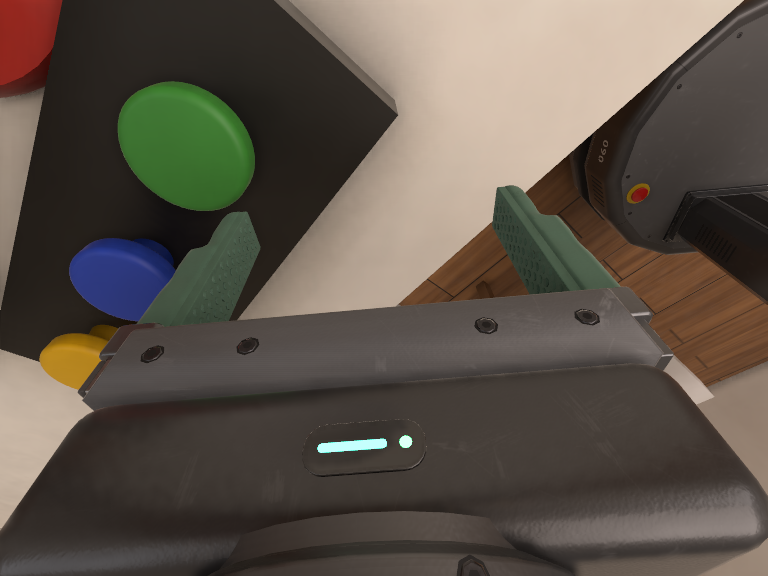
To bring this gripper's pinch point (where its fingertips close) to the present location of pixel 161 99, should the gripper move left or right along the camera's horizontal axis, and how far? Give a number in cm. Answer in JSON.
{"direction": "left", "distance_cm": 8.6}

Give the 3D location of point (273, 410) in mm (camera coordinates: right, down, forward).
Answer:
(-19, 21, 60)

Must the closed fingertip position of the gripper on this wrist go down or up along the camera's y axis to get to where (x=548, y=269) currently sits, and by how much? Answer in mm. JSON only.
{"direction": "down", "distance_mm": 26}

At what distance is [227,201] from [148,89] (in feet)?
0.170

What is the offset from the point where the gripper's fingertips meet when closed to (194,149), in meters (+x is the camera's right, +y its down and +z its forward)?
(-0.079, -0.029, -0.006)

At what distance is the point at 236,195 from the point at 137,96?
0.052 meters

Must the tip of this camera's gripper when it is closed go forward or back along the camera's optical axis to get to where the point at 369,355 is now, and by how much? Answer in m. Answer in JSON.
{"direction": "back", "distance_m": 0.092}

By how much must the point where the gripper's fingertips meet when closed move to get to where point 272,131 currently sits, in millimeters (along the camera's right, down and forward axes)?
(-54, -51, 22)

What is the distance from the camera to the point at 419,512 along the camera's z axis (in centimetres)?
4.3

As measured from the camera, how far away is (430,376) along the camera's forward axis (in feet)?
0.214

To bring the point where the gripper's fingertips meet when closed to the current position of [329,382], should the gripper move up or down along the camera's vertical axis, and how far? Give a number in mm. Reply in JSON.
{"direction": "down", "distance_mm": 50}

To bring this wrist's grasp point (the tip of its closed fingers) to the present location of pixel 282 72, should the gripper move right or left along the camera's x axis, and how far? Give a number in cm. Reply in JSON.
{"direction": "left", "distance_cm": 4.4}

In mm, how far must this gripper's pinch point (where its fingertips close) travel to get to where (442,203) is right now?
105

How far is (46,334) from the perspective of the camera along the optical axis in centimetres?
27.5

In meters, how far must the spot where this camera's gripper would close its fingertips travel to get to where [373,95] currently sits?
0.066

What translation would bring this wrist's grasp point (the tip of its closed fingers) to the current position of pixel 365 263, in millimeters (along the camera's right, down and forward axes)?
(-10, 12, 121)

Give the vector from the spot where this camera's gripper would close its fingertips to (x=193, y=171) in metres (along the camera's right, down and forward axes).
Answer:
(-0.083, -0.022, 0.000)

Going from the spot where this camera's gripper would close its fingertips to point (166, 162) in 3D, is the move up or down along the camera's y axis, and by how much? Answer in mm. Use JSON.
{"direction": "up", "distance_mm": 25}

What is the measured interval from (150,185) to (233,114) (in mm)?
53

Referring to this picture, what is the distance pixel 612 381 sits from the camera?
0.193ft
